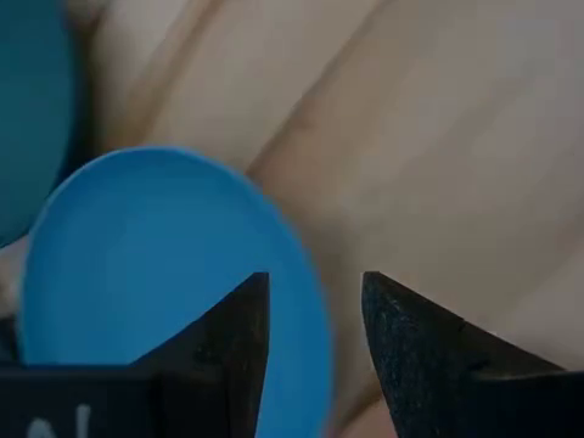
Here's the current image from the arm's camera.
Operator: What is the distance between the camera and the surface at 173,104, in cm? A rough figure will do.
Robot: 22 cm.
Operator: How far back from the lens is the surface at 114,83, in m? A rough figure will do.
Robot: 0.23 m.
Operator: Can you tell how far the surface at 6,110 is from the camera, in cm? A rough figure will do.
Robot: 25 cm.
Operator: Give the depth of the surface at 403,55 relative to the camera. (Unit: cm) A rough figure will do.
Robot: 18 cm.
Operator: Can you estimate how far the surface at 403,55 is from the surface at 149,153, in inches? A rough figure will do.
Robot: 5 in.
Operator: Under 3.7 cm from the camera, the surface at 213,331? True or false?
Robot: False.
